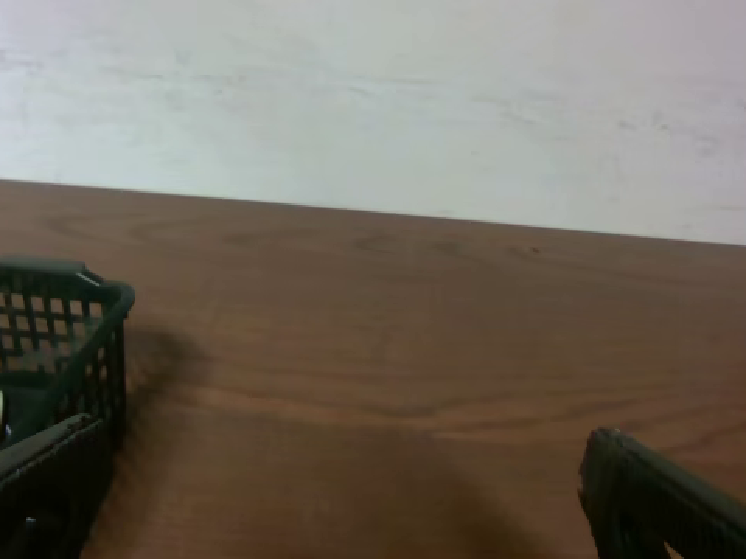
fingertip distance (the black basket at (x=6, y=323)) ... 12 in
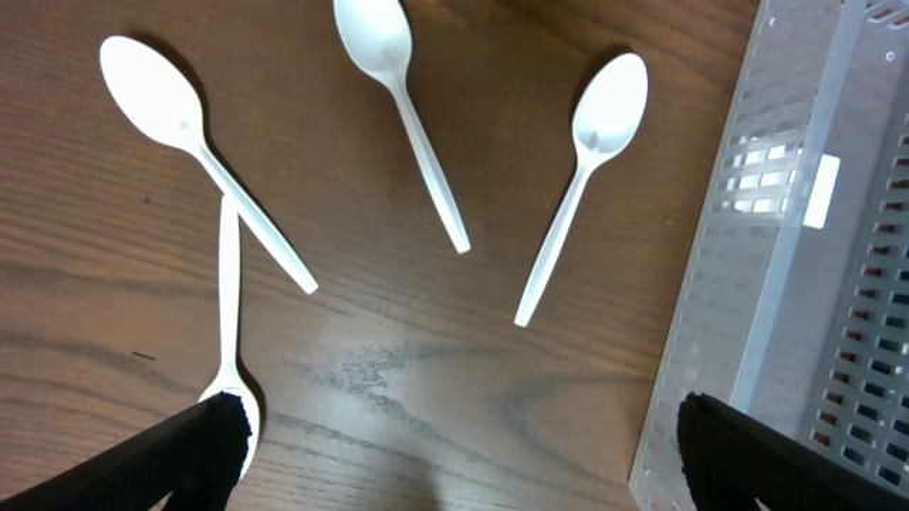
fingertip distance (the white plastic spoon at (x=152, y=92)) ... 10 in
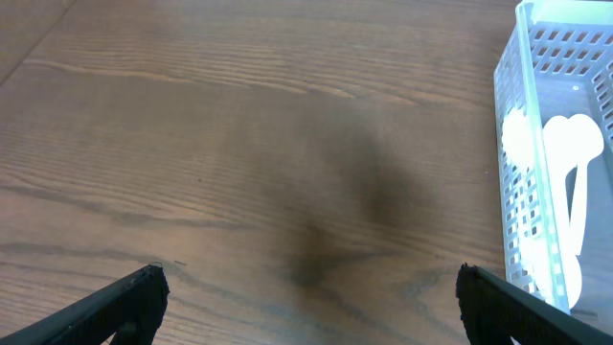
fingertip distance (the white spoon at (x=586, y=138)) ... 15 in
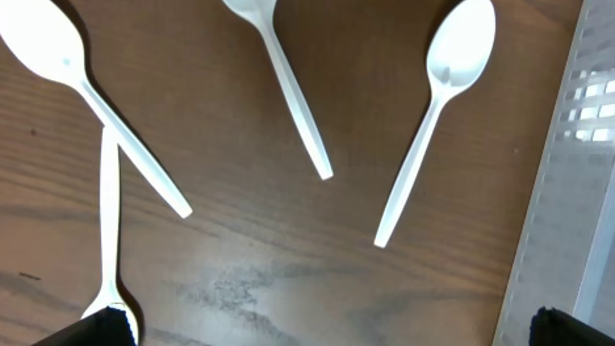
fingertip distance (the white plastic spoon at (x=36, y=28)) ... 10 in
